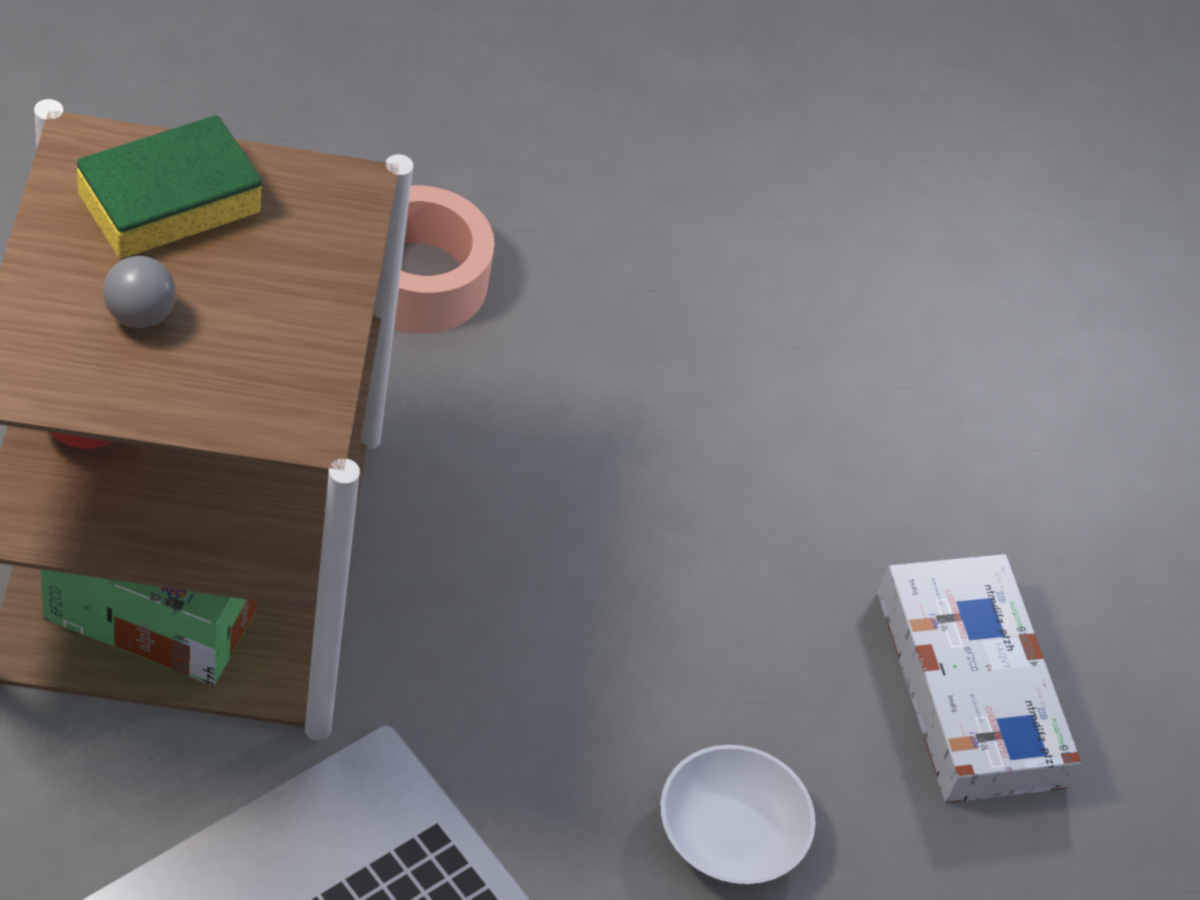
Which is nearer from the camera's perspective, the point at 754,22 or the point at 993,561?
the point at 993,561

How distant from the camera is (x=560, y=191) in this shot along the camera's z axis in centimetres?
202.6

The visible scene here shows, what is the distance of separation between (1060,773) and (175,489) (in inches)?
24.84

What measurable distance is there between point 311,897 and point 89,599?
0.250m

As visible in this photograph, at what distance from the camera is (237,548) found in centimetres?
159.5

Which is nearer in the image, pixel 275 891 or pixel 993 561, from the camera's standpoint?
pixel 275 891

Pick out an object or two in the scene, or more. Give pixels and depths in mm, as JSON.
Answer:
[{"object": "sponge", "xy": [168, 186], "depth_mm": 1538}, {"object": "bowl", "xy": [737, 814], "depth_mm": 1696}]

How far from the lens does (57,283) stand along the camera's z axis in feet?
4.984

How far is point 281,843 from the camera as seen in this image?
64.03 inches

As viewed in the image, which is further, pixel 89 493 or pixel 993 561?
pixel 993 561

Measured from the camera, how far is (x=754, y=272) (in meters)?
2.003

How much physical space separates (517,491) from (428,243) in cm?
24.5

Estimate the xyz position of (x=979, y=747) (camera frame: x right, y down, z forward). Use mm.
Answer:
(259, 203, 1717)

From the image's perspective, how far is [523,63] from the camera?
2.109 meters

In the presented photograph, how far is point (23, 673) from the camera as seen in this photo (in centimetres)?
168.3

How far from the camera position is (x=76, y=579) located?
1657 mm

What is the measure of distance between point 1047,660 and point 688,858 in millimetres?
333

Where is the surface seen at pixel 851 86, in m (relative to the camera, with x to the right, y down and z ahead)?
(0.215, -0.310, 2.148)
